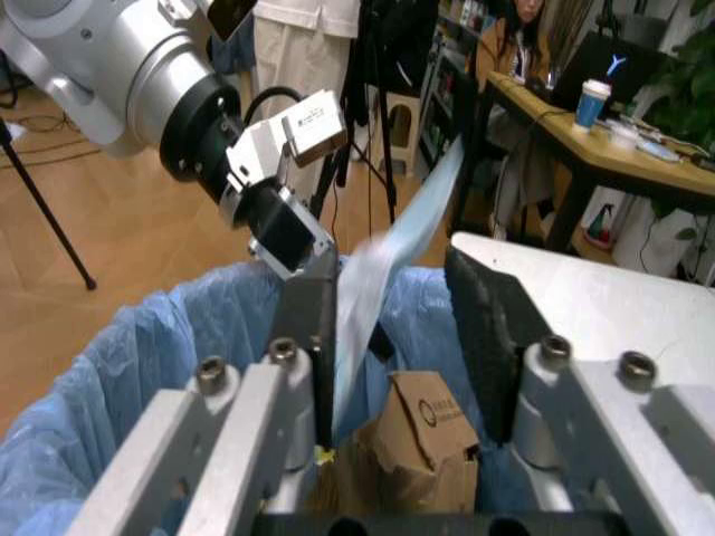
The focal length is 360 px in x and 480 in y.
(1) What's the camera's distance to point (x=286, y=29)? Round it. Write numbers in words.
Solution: Thirty-seven inches
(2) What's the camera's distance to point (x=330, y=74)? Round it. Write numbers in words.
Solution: Thirty-nine inches
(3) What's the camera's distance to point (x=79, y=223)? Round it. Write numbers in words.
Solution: Sixty-five inches
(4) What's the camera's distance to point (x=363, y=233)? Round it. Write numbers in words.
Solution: Seventy-eight inches
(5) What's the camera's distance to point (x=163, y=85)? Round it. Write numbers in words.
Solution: Nine inches
